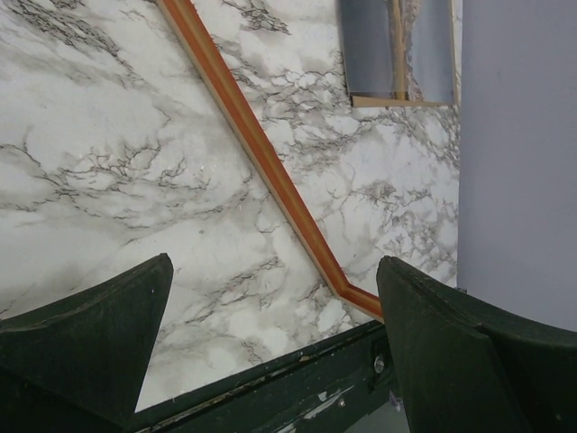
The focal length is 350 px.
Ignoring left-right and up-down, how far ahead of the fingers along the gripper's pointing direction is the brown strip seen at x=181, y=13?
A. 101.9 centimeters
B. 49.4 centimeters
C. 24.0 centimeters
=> C
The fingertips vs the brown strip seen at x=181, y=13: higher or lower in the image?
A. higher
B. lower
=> B
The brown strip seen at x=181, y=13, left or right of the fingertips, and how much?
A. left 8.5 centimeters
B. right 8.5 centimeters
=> A
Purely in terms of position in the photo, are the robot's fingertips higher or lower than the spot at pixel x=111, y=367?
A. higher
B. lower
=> A
